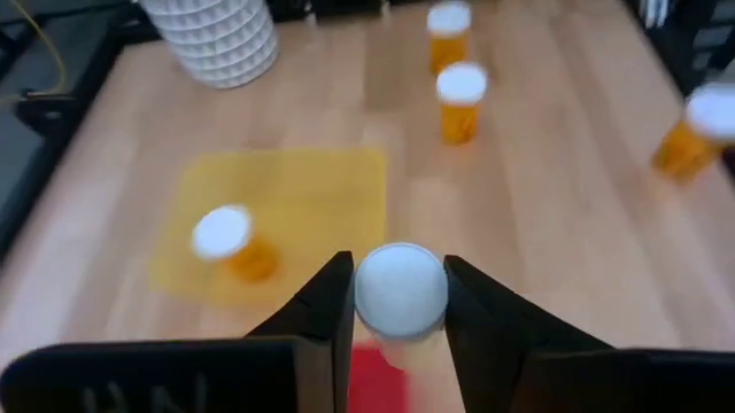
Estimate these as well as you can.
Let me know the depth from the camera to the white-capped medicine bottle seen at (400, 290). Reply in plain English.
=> It's roughly 0.102 m from the lens.
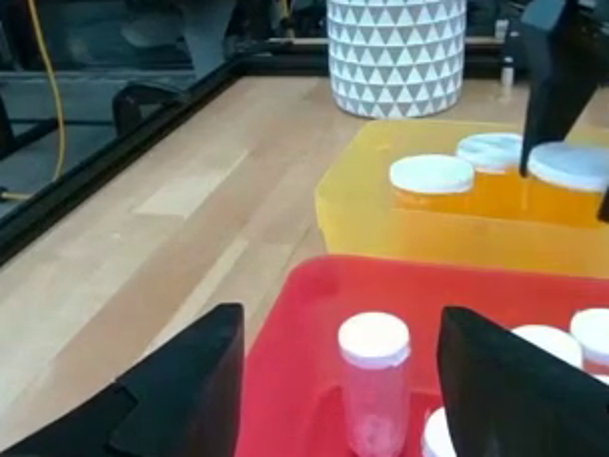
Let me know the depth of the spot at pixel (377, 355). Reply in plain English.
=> It's roughly 0.239 m from the lens.
